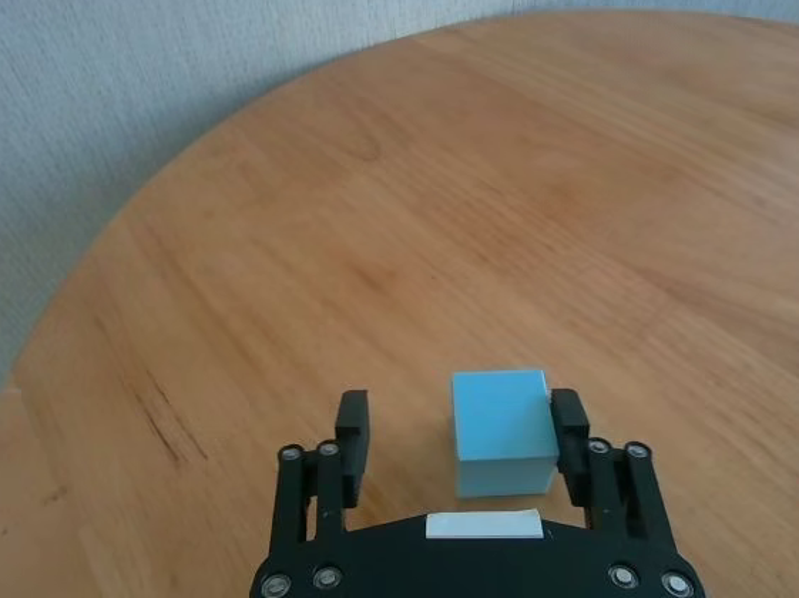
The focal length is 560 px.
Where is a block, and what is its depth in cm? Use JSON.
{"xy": [503, 419], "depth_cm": 17.2}
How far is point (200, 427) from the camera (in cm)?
20.6
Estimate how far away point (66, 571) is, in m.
0.174
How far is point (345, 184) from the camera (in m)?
0.301
